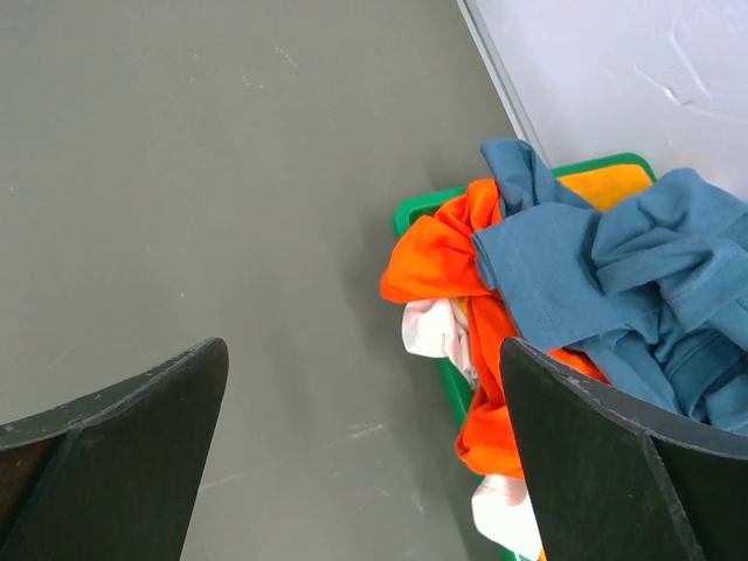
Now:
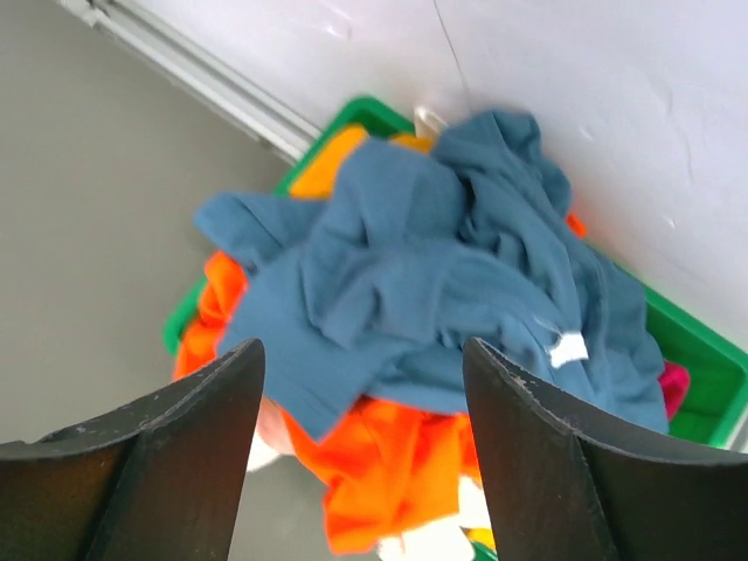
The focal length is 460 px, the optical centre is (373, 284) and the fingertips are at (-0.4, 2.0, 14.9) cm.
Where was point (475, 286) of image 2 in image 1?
out of view
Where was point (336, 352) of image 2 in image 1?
[594, 293]
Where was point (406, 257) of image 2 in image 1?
[736, 249]
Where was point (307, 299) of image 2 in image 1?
[596, 243]
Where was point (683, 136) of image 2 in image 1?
out of view
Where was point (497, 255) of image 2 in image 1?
out of view
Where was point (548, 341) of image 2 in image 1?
out of view
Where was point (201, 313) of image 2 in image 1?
[440, 214]
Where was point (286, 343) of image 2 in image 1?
[554, 263]
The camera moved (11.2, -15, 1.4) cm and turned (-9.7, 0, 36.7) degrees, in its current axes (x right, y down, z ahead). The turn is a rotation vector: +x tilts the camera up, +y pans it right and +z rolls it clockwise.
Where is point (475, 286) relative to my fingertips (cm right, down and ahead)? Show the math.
Same point in image 1: out of view, so can't triangulate
Depth by eye: about 21.4 cm
Right of the camera = (x - centre x) * depth / focal length = (475 - 373) * 21.4 / 460 = 4.7 cm
Down from the camera = (y - centre y) * depth / focal length = (286 - 284) * 21.4 / 460 = 0.1 cm
From the fingertips = (right, down, depth) - fingertips = (4.7, 0.1, 21.4) - (-0.4, 2.0, 14.9) = (5.1, -1.9, 6.5) cm
Between the fingers? no
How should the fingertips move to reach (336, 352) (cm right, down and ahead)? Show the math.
Same point in image 1: (594, 293)
Lens distortion: small
With the camera's turn undone = (594, 293) rotated by (9.7, 0, -36.7) degrees = (538, 80)
Disparity in y = 80 - 352 = -272 px
Pixels from centre = 80 - 284 = -204 px
Depth = (focal length * move down - pixels from centre * move ahead) / disparity = (460 * (-15) - (-204) * 1.4) / (-272) = (-6900 - (-285.6)) / (-272) = -6614.4 / (-272) = 24.3 cm
Right of the camera = (x - centre x) * depth / focal length = (336 - 373) * 24.3 / 460 = -2.0 cm
Down from the camera = (y - centre y) * depth / focal length = (352 - 284) * 24.3 / 460 = 3.6 cm
From the fingertips = (right, down, depth) - fingertips = (-2.0, 3.6, 24.3) - (-0.4, 2.0, 14.9) = (-1.6, 1.6, 9.4) cm
Between the fingers? no
